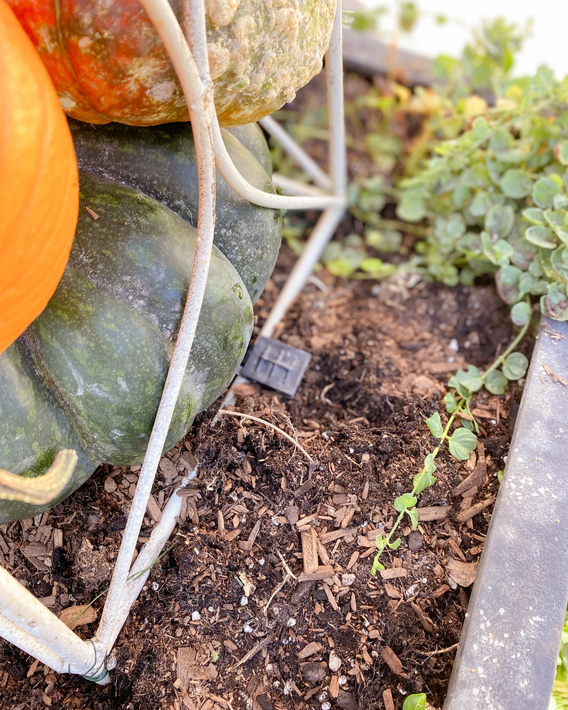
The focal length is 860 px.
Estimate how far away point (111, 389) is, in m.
0.458
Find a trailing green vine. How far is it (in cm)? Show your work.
Location: (460, 435)
Endpoints: (370, 573), (528, 311)
Apparent size = √((528 − 370)² + (573 − 311)²) = 306 px
True size ≈ 20.0 cm
Depth = focal length × true size ÷ apparent size = 860 × 20.0 ÷ 306 = 56.2 cm
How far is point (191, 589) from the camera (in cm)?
50.3
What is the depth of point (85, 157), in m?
0.493
